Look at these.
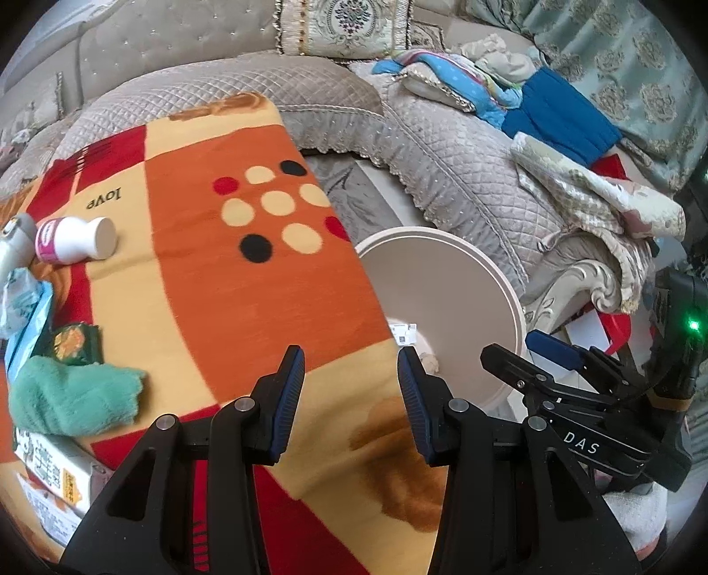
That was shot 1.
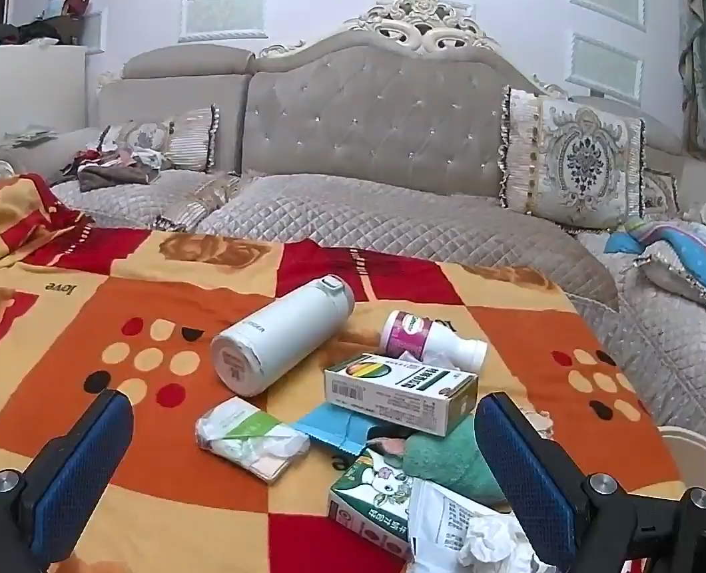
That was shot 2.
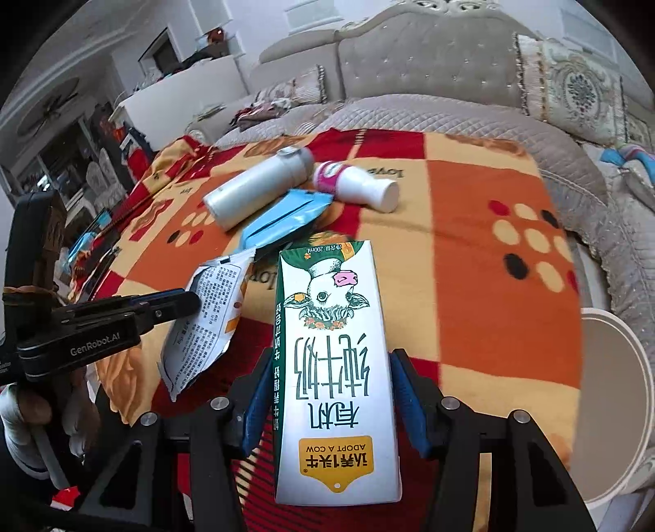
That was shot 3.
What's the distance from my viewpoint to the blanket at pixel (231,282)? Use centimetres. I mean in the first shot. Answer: 19.8 centimetres or so.
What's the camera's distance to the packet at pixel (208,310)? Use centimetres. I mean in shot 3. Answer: The packet at pixel (208,310) sits about 17.0 centimetres away.
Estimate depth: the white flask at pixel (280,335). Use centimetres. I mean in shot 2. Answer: About 35.5 centimetres from the camera.
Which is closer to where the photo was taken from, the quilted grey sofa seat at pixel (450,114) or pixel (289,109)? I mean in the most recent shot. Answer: Going with the quilted grey sofa seat at pixel (450,114).
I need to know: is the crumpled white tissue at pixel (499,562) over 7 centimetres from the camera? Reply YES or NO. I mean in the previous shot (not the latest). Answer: YES
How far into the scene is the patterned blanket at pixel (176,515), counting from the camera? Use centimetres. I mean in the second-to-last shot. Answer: 23.1 centimetres or so.
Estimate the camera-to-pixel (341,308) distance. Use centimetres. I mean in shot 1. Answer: The camera is 20.6 centimetres from pixel (341,308).
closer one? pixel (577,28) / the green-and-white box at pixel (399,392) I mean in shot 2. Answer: The green-and-white box at pixel (399,392) is in front.
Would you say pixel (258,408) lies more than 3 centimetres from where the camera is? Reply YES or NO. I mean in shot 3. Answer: YES
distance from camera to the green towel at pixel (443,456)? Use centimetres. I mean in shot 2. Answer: Roughly 24.5 centimetres from the viewpoint.
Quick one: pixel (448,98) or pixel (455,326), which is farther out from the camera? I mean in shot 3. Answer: I'd go with pixel (448,98).
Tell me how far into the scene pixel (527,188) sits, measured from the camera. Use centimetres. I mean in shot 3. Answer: That's 25.6 centimetres.
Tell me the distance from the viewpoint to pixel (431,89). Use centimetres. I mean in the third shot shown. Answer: The depth is 97.0 centimetres.
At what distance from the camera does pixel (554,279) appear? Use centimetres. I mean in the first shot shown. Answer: 53.3 centimetres from the camera.
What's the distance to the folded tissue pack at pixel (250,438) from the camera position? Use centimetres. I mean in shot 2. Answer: Approximately 28.4 centimetres.
